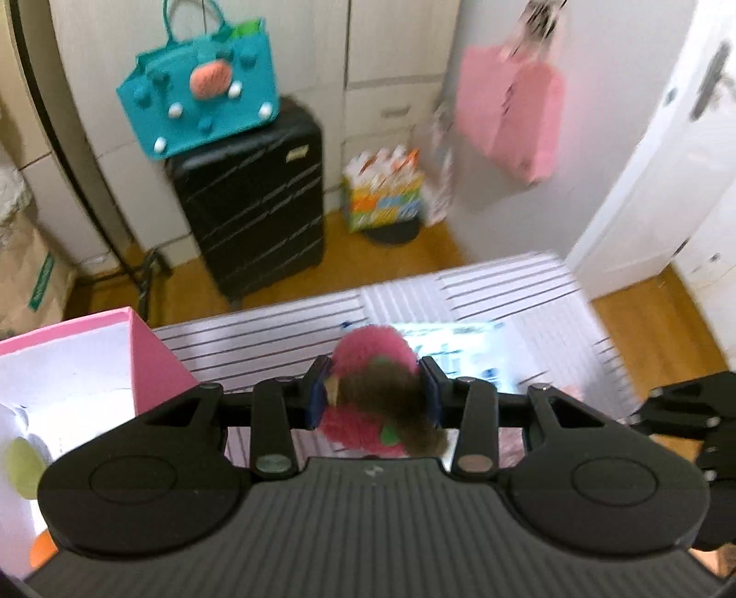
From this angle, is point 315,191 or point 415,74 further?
point 415,74

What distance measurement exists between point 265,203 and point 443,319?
23.84 inches

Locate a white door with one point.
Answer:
[667, 152]

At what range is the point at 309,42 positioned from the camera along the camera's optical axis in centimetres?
68.9

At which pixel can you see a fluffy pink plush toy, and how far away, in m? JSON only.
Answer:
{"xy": [368, 354], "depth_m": 0.137}

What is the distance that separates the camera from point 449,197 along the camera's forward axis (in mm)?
1188

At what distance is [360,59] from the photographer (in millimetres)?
790

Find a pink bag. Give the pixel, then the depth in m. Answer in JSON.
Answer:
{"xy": [510, 115], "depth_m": 0.687}

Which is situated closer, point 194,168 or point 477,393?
point 477,393

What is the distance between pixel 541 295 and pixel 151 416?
32.8 cm

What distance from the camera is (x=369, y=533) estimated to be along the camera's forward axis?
0.040m

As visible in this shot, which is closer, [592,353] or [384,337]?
[384,337]

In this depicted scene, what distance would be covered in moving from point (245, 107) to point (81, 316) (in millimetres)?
962

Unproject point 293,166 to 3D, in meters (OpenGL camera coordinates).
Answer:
(-0.174, 0.264, -0.723)

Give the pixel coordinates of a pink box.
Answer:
(69,368)

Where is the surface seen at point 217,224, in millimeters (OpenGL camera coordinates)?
(-353, 138, -726)

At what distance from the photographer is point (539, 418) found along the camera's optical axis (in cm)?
7.7

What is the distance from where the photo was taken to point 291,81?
2.497 feet

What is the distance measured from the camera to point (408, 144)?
1.107m

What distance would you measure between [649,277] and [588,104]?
1.117 meters

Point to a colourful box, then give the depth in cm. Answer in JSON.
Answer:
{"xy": [382, 193], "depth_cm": 107.4}

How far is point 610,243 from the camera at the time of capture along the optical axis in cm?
76.4
